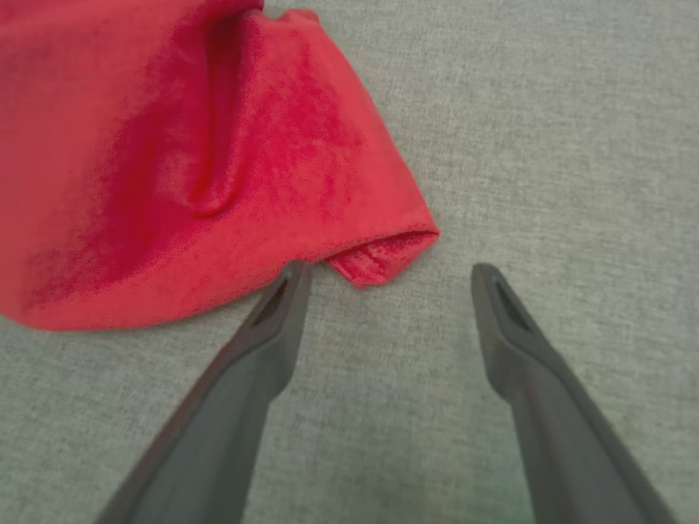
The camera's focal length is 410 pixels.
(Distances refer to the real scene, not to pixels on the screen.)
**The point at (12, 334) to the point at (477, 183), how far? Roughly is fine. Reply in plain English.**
Measured in 3D, the distance from the point at (12, 334) to the point at (477, 183) is 15cm.

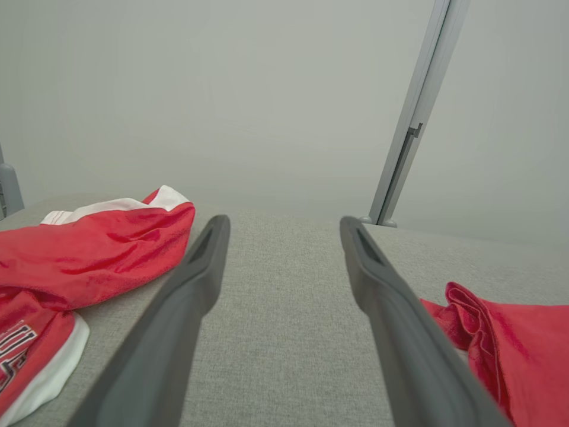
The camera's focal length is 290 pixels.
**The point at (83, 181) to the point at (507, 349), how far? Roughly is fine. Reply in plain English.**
Measured in 3D, the distance from the point at (83, 181) to the point at (507, 349) is 93cm.

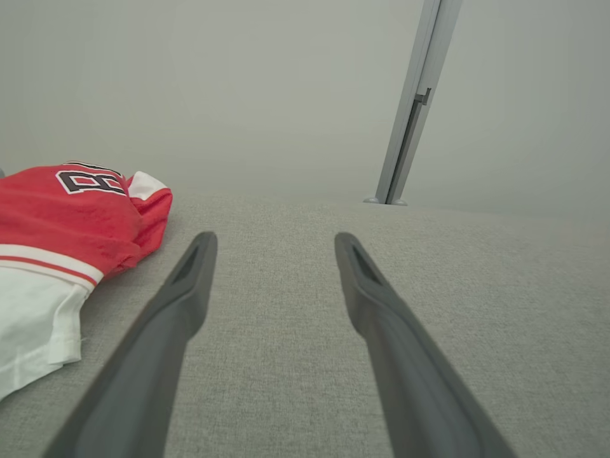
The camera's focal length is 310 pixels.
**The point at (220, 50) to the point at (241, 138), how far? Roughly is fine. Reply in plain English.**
Measured in 3D, the distance from the point at (220, 50) to the point at (241, 138) is 18cm.

